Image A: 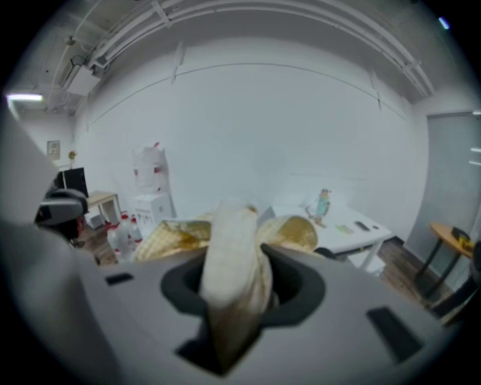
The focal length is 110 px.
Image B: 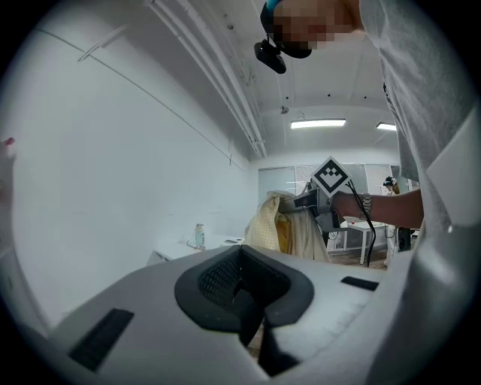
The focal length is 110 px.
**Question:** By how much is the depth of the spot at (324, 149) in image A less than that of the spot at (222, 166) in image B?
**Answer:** 112.2 cm

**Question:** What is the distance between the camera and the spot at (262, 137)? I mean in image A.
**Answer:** 93.8 cm

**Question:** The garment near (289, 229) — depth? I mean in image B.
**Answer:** 27.8 cm

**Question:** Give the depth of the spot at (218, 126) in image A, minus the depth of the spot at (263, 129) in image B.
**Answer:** -205.3 cm

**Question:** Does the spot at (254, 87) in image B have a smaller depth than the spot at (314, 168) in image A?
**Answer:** no

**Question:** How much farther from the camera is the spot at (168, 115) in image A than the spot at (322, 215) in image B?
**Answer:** 72.0 cm

